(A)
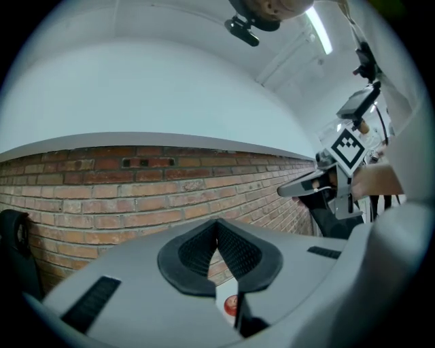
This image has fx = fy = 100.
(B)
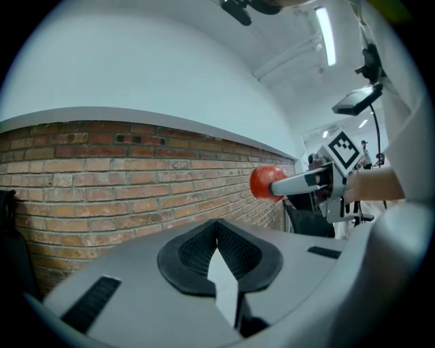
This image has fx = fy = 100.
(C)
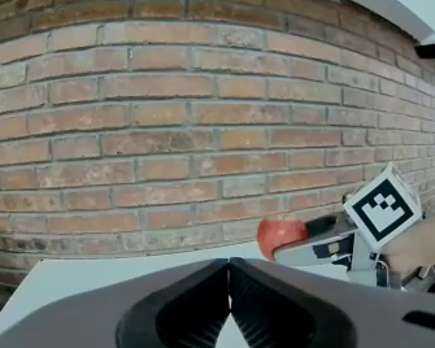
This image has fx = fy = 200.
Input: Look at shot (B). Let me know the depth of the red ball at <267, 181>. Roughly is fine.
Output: 7 inches.
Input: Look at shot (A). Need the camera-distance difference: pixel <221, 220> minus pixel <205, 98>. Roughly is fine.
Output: -15 inches.
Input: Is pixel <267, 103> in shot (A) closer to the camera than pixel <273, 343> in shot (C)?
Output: No.
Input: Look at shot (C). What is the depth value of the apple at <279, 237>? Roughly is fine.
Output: 10 inches.
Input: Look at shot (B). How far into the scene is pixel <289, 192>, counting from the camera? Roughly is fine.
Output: 5 inches.
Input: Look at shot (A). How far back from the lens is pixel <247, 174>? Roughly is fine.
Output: 25 inches.
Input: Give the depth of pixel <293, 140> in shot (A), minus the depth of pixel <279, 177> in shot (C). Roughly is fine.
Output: 21 inches.
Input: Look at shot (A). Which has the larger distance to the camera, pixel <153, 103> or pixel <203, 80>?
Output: Pixel <203, 80>.
